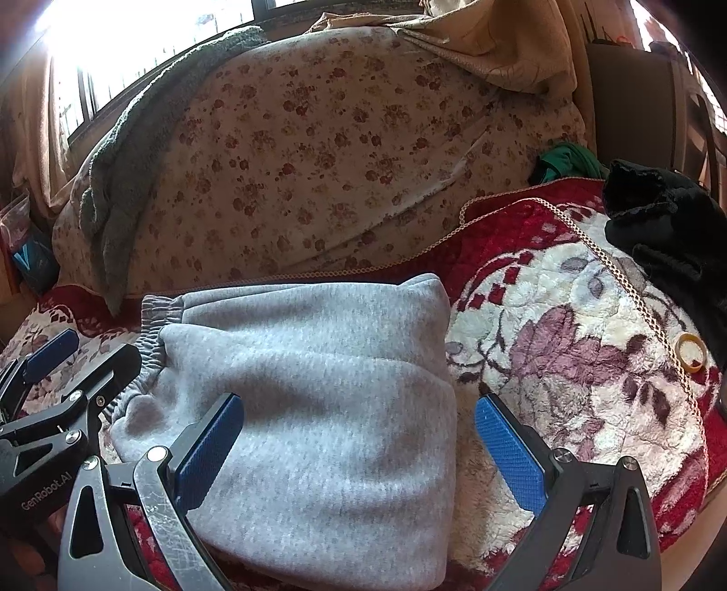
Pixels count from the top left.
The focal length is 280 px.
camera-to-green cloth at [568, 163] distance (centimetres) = 36
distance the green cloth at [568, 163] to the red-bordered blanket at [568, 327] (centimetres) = 38
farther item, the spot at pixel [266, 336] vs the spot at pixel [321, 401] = spot at pixel [266, 336]
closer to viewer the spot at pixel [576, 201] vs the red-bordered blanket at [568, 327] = red-bordered blanket at [568, 327]
